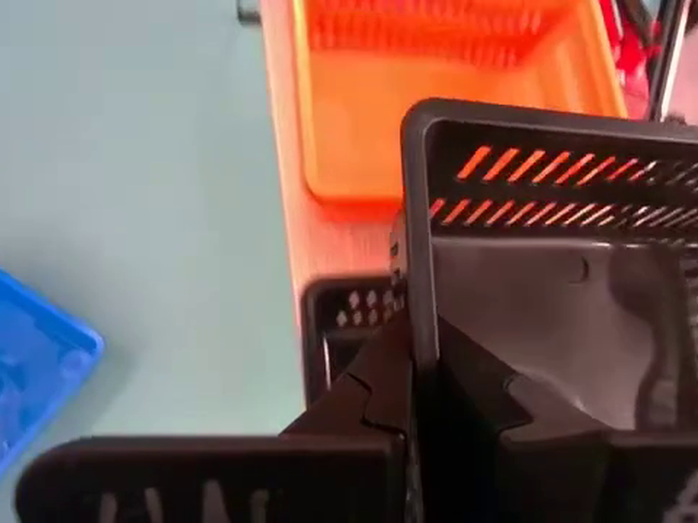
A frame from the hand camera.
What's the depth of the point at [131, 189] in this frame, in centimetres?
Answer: 37.0 centimetres
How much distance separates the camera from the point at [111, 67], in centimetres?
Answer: 38.8 centimetres
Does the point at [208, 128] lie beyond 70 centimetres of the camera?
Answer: no
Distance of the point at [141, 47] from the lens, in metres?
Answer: 0.399 metres
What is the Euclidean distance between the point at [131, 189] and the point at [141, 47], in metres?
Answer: 0.125 metres
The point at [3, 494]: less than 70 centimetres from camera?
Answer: yes
